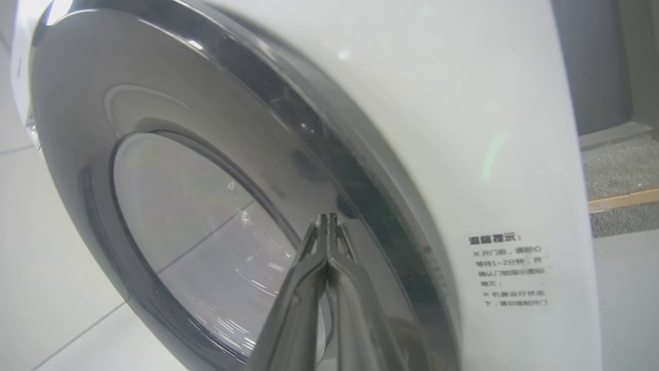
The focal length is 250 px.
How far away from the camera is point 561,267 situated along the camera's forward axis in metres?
0.12

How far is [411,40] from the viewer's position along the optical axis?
0.10 meters

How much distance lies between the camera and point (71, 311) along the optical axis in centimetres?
136.5

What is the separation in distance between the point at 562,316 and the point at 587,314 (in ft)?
0.04

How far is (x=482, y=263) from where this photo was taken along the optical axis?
135mm

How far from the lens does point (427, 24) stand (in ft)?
0.33

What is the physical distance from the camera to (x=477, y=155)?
0.12 m

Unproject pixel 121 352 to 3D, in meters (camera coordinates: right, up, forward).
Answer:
(-0.995, -0.809, 1.152)

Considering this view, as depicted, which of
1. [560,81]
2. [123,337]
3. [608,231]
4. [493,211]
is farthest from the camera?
[123,337]

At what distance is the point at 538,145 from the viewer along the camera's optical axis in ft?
0.35

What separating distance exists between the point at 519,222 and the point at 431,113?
68 millimetres

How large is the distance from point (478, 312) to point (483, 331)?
0.02 metres

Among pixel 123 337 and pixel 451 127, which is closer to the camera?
pixel 451 127

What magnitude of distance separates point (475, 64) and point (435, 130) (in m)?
0.03

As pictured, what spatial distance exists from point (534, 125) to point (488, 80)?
2.8cm

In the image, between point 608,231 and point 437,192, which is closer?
point 437,192

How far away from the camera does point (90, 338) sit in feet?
4.51

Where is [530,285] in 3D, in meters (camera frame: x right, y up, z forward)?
(0.106, -0.053, 0.129)

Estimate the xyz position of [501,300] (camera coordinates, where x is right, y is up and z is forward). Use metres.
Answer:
(0.097, -0.065, 0.139)

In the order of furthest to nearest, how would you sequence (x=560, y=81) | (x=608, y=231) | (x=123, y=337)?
(x=123, y=337)
(x=608, y=231)
(x=560, y=81)

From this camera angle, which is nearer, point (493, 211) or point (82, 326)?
point (493, 211)

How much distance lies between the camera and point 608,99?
75.1cm

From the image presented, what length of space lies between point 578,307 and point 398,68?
152 millimetres
